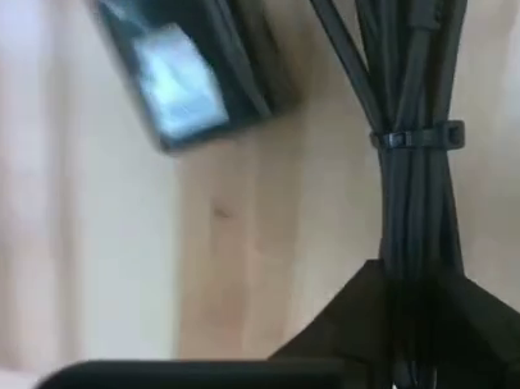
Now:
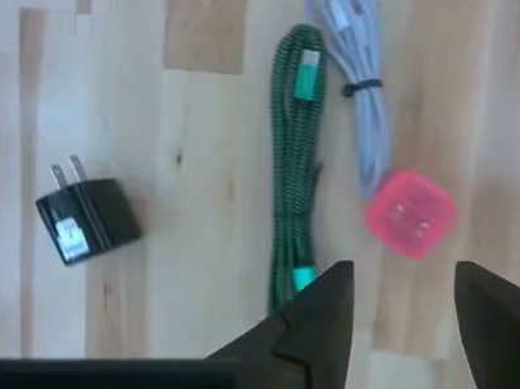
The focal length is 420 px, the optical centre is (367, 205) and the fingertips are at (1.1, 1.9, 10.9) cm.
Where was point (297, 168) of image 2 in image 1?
out of view
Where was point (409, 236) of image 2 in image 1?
out of view
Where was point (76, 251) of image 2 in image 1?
[189, 118]
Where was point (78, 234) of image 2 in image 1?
[200, 81]
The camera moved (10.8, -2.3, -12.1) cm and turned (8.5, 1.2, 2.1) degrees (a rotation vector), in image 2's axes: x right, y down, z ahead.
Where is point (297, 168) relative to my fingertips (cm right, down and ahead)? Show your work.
In image 1: out of view, so can't triangulate
Estimated depth ≈ 21.9 cm
Right of the camera = (x - centre x) × depth / focal length = (297 - 367) × 21.9 / 420 = -3.6 cm
Down from the camera = (y - centre y) × depth / focal length = (168 - 205) × 21.9 / 420 = -1.9 cm
From the fingertips = (right, down, depth) - fingertips = (-3.6, -1.9, 21.9) - (1.1, 1.9, 10.9) = (-4.7, -3.8, 11.0) cm
Between the fingers? no
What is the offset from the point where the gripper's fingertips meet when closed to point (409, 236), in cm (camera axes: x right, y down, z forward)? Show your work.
In image 1: out of view, so can't triangulate
Estimated depth ≈ 19.1 cm
Right of the camera = (x - centre x) × depth / focal length = (409 - 367) × 19.1 / 420 = 1.9 cm
Down from the camera = (y - centre y) × depth / focal length = (236 - 205) × 19.1 / 420 = 1.4 cm
From the fingertips = (right, down, depth) - fingertips = (1.9, 1.4, 19.1) - (1.1, 1.9, 10.9) = (0.8, -0.5, 8.2) cm
Between the fingers? no
